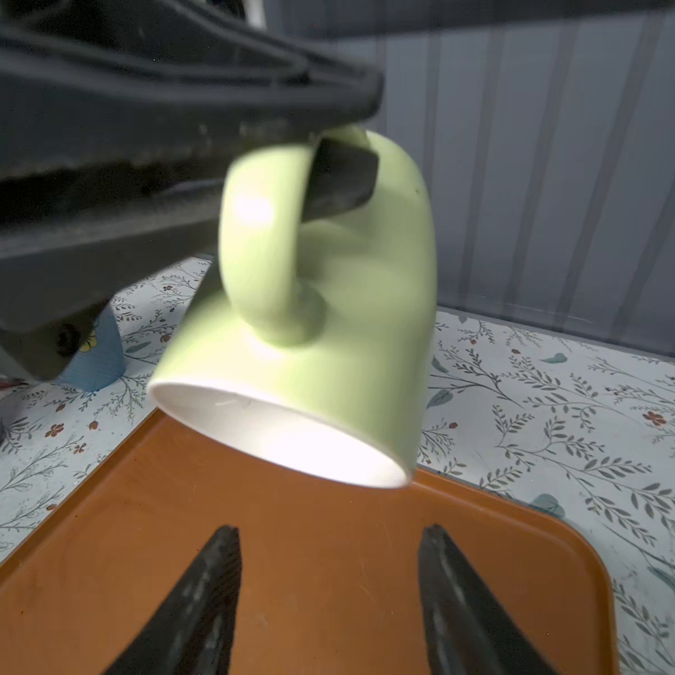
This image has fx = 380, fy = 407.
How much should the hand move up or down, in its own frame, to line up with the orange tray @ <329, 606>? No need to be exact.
It's 16 cm down in the gripper's frame.
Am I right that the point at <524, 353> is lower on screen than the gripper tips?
No.
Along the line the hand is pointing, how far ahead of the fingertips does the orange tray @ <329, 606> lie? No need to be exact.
8 cm ahead.
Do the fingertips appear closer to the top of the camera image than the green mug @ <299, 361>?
No.
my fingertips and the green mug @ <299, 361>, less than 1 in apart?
No
